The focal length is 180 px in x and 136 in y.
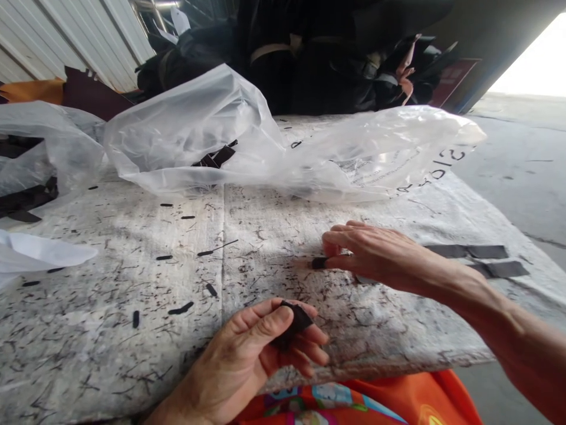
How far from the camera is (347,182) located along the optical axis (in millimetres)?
265

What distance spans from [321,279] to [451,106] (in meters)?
2.534

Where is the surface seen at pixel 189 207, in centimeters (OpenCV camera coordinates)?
(-15.0, -1.0, 28.0)

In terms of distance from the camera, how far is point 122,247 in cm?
22.7

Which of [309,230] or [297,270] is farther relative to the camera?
[309,230]

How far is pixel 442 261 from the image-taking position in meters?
0.172

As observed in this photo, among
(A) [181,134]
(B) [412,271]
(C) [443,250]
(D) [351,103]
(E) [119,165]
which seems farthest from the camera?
(D) [351,103]

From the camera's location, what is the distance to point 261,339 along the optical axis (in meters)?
0.152

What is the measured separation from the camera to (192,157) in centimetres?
28.8

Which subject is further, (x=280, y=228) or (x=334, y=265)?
(x=280, y=228)

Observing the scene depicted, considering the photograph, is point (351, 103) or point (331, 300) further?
point (351, 103)

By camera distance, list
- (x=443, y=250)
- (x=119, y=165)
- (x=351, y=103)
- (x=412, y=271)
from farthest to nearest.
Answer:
(x=351, y=103)
(x=443, y=250)
(x=119, y=165)
(x=412, y=271)

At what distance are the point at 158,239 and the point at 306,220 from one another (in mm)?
216

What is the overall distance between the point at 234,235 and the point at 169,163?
18.6 cm

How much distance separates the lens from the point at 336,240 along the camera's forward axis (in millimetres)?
215

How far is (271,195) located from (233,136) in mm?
156

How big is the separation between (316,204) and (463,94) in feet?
8.284

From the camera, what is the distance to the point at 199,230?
256 mm

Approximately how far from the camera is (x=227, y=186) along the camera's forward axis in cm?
32.6

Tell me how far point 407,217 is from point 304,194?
0.170 m

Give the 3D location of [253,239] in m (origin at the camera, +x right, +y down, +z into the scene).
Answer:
(-0.043, 0.050, 0.258)

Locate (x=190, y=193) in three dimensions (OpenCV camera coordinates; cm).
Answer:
(-14.9, -4.0, 28.0)

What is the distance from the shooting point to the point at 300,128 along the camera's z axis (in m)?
0.469
